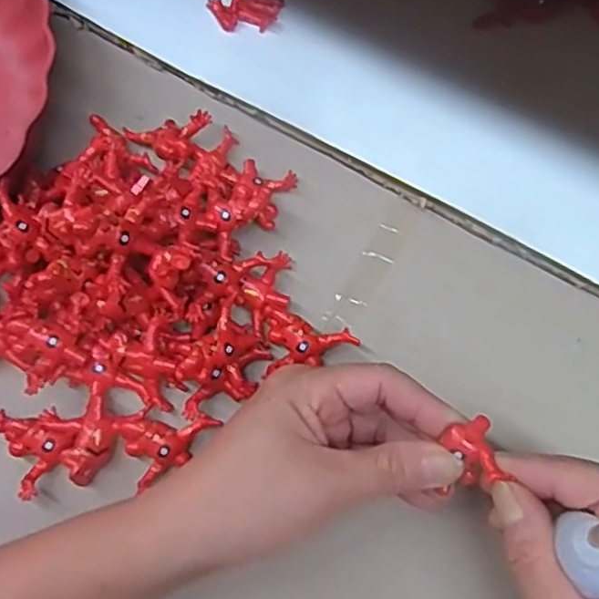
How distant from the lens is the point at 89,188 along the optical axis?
335mm

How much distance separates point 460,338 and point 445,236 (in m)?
0.06

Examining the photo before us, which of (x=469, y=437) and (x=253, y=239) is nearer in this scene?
(x=469, y=437)

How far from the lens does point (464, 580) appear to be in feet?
1.03

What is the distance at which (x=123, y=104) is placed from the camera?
400 millimetres

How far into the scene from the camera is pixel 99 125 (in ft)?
1.24

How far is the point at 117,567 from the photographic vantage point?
269 millimetres

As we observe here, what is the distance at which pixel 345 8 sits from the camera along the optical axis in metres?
0.40

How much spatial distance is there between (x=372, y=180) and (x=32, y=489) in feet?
0.76

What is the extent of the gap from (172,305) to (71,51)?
188mm

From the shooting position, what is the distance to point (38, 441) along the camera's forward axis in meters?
0.33

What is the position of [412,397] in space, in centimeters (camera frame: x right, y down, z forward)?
(4.8, 4.1, 28.3)

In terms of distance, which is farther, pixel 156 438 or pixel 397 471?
pixel 156 438

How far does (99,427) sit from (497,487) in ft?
0.60

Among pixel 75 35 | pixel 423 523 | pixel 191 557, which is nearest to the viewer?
pixel 191 557

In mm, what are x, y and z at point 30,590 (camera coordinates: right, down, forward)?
(-102, 110, 269)

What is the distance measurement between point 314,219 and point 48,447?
6.90 inches

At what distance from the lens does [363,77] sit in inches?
15.34

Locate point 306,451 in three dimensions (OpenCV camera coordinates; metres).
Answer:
(0.003, 0.061, 0.273)

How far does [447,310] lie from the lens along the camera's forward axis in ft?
1.14

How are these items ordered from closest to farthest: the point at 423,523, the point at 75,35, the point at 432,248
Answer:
the point at 423,523
the point at 432,248
the point at 75,35

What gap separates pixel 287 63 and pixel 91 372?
8.04 inches

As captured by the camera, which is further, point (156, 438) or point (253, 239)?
point (253, 239)
